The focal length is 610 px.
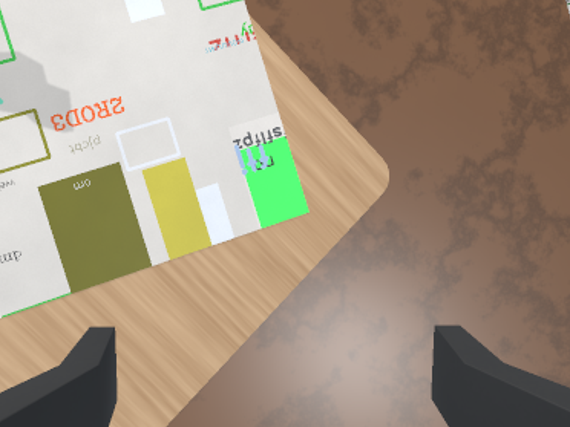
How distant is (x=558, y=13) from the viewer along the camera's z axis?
1.216ft

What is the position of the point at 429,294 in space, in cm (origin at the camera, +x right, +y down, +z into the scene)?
(8.0, 4.4, 35.7)

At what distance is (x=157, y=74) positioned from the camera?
306 millimetres

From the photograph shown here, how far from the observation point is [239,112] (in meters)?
0.320

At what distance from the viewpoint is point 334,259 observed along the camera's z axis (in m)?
0.340

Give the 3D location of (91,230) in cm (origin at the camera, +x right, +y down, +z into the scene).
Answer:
(-9.7, 0.9, 30.2)

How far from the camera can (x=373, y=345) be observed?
1.146ft

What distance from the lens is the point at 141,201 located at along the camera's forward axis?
308mm

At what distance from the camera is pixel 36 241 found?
295 millimetres

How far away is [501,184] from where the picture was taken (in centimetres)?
36.6

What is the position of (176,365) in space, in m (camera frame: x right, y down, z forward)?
(-0.056, 0.077, 0.319)

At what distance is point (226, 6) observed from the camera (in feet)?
1.031
